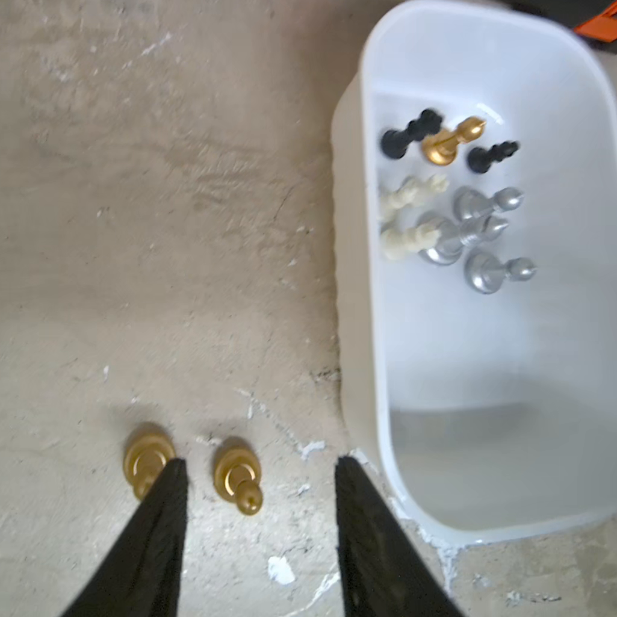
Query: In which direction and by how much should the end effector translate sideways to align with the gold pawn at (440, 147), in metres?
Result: right by 0.112 metres
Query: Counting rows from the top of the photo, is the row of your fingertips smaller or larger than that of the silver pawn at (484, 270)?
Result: larger
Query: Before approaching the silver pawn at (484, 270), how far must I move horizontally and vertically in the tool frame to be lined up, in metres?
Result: right by 0.141 metres and down by 0.040 metres
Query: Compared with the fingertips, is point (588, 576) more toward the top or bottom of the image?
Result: bottom
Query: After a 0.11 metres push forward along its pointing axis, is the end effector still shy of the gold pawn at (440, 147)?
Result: yes
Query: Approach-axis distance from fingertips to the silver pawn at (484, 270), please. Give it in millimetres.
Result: ~166 millimetres
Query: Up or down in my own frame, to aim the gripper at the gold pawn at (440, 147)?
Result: up
